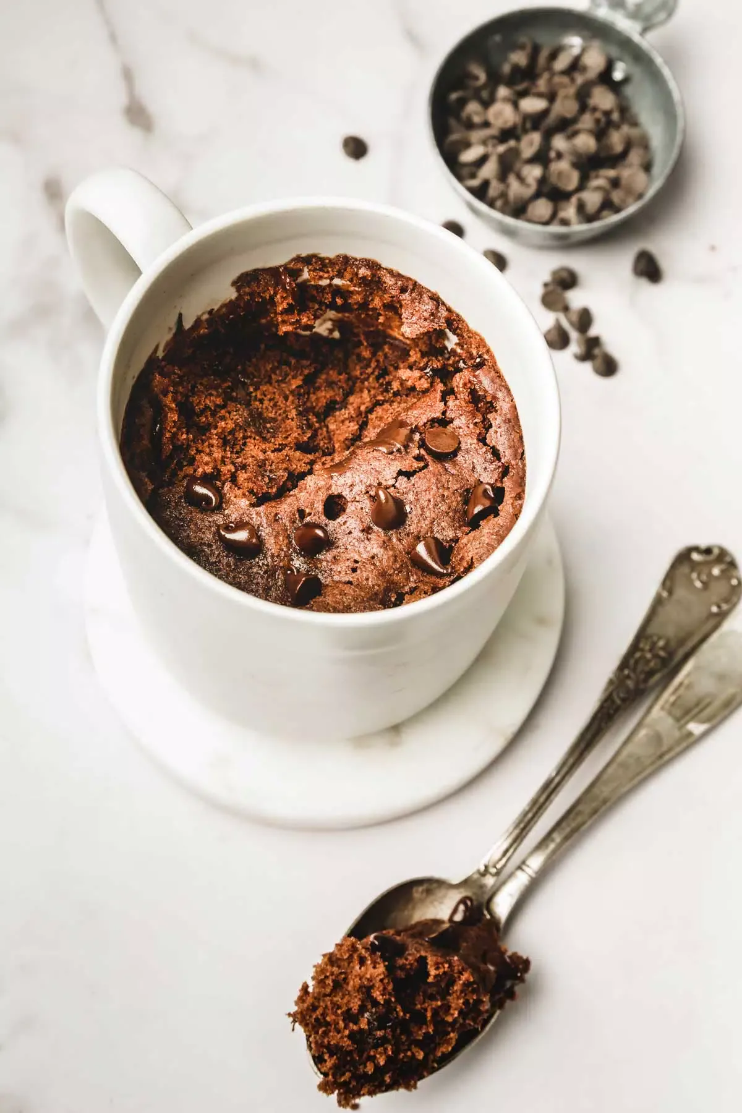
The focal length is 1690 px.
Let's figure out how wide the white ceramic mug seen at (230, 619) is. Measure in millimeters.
About 89 millimeters.

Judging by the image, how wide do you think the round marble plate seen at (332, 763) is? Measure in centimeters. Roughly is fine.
It's about 9 centimeters across.

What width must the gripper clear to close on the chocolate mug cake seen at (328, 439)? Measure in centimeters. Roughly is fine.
8 centimeters wide.

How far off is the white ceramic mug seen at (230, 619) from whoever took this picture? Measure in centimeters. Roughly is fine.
About 30 centimeters from the camera.

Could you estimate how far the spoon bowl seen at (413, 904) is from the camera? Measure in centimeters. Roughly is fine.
The camera is 37 centimeters from the spoon bowl seen at (413, 904).

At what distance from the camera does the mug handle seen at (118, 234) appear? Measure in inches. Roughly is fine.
The camera is 13 inches from the mug handle seen at (118, 234).

